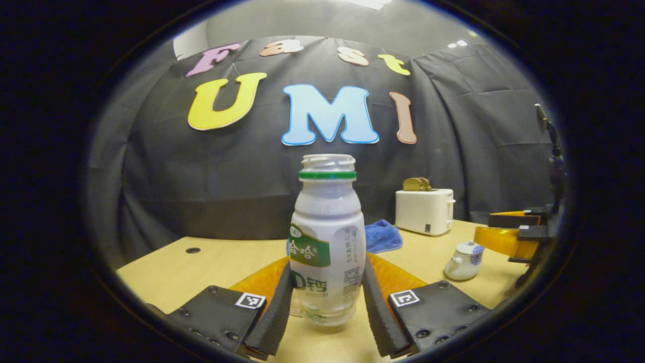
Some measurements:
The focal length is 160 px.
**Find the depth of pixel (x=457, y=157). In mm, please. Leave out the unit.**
696

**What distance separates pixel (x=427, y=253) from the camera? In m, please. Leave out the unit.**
0.34

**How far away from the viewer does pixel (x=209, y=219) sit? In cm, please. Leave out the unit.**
51

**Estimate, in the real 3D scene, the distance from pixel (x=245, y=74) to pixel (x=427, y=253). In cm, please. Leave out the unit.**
108

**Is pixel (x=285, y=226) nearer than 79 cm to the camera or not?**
Yes.

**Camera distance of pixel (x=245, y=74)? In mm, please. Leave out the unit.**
534

